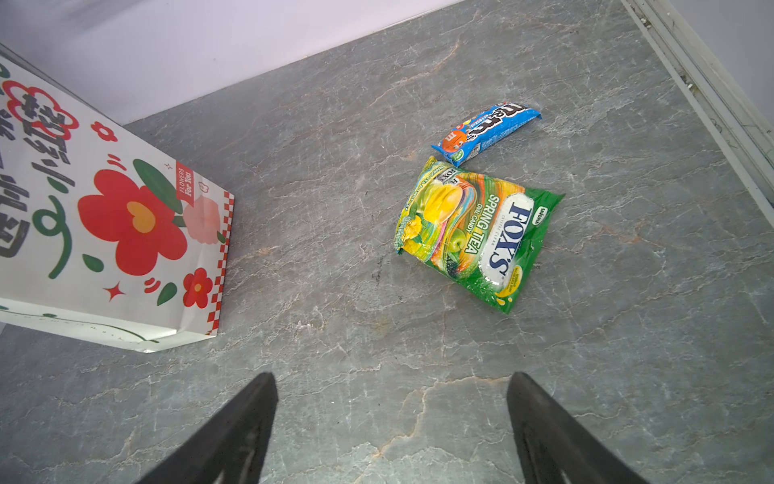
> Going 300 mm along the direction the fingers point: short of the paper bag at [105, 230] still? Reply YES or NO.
NO
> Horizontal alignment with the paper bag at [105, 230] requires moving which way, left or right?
That's left.
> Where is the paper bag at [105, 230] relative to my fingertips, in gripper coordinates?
You'd move 269 mm left, 26 mm down and 172 mm forward.
